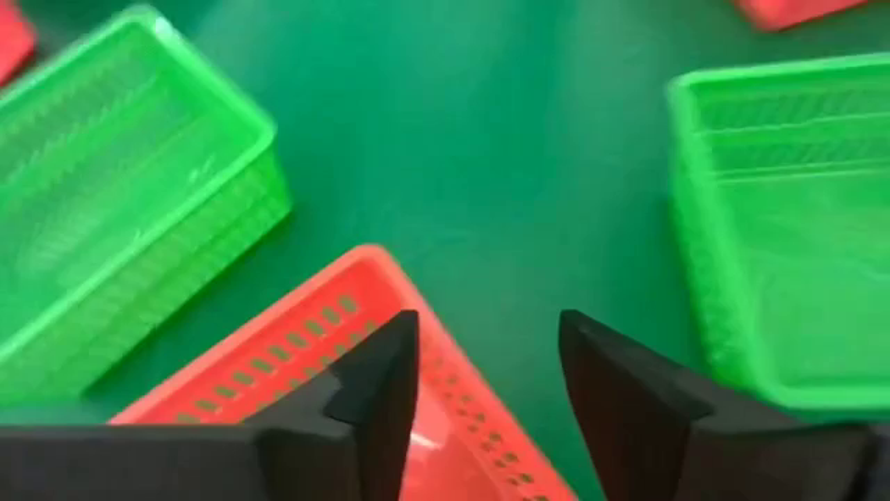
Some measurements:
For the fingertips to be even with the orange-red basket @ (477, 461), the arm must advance 0.039 m.
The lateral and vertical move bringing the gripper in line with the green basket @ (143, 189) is 0.172 m to the left and 0.007 m up.
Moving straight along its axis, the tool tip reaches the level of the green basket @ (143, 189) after 0.137 m.
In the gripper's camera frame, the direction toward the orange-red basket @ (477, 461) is down.
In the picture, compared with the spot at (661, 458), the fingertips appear higher.
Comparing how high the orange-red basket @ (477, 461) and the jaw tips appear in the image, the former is lower.
